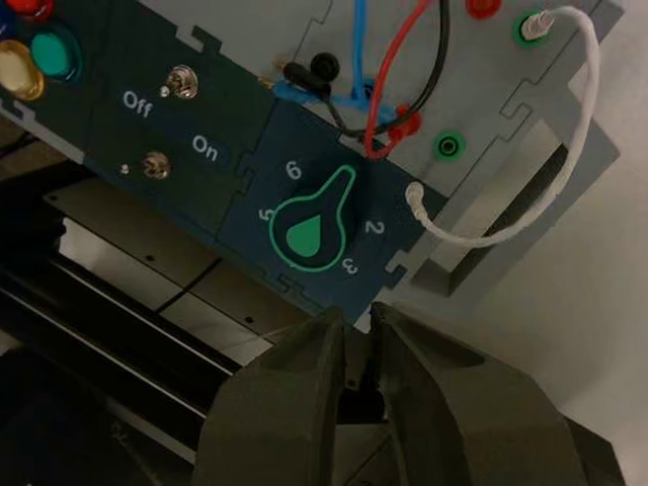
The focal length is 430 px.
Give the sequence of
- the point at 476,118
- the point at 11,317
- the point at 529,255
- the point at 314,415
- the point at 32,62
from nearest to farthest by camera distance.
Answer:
the point at 314,415, the point at 476,118, the point at 32,62, the point at 529,255, the point at 11,317

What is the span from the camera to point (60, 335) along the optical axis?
1.234ft

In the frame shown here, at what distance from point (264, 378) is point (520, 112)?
16.2cm

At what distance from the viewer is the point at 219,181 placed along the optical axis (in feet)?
0.811

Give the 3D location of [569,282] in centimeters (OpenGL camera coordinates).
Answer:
(17.1, -2.8, -29.6)

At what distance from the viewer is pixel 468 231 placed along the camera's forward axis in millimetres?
292

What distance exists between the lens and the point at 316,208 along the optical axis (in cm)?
21.2

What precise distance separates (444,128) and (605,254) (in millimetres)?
167

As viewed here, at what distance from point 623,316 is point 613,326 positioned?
0.010 m

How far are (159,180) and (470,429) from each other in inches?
9.31

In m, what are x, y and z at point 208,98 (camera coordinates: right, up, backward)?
(-0.061, 0.076, -0.227)

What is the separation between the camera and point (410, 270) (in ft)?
0.765

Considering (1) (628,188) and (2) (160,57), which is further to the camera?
(1) (628,188)

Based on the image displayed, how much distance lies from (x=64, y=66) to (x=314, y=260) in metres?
0.175

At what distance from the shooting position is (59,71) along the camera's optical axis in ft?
0.783

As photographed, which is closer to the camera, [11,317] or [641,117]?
[641,117]

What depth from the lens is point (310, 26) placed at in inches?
7.74

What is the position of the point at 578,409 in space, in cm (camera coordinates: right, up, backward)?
(14.1, -9.2, -23.3)

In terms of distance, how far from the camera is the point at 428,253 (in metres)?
0.226

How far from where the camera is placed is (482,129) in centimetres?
19.2

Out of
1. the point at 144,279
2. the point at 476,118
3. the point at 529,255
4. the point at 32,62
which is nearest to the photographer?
the point at 476,118

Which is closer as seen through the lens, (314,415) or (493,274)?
(314,415)

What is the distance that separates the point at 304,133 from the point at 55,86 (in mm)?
156
